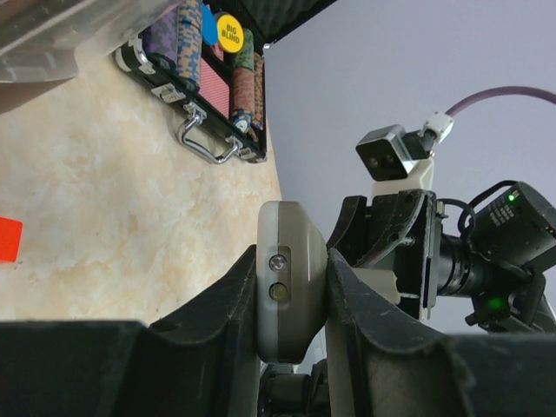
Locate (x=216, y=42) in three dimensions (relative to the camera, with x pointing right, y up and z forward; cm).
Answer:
(-8.6, 23.3, 52.8)

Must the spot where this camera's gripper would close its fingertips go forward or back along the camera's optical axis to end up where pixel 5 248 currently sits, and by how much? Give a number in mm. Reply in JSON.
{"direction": "forward", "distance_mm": 77}

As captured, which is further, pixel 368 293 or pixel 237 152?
pixel 237 152

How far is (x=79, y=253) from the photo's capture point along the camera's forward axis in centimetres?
30.3

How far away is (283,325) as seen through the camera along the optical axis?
105mm

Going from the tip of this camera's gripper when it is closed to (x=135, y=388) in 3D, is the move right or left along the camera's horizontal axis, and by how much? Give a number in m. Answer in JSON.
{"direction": "left", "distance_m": 0.020}

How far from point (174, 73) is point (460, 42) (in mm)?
535

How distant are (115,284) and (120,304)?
1.9 centimetres

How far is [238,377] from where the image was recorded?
74mm

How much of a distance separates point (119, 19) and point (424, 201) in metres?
0.224

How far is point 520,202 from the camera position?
285mm

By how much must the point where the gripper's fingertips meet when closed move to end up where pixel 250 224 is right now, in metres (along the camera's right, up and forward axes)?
(-0.050, -0.007, 0.462)

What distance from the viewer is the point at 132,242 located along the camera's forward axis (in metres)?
0.359

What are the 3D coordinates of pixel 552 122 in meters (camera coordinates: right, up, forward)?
(0.484, 0.151, 0.635)

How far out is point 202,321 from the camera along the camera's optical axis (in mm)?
77

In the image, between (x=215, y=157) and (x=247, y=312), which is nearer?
(x=247, y=312)

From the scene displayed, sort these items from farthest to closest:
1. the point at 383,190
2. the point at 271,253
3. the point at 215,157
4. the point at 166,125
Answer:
the point at 215,157, the point at 166,125, the point at 383,190, the point at 271,253

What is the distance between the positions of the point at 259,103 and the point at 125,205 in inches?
12.29

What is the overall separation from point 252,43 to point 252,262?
0.535 m

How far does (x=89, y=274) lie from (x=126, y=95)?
178mm

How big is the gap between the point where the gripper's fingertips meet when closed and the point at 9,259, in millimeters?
184

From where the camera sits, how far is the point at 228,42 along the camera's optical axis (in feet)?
1.770

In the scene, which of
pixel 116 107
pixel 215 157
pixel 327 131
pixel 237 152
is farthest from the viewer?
pixel 327 131

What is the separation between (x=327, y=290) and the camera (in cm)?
11.4

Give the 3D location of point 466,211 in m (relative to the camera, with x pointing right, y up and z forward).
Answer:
(0.169, -0.003, 0.327)

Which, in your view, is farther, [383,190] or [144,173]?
[144,173]

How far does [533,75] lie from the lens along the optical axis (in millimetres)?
630
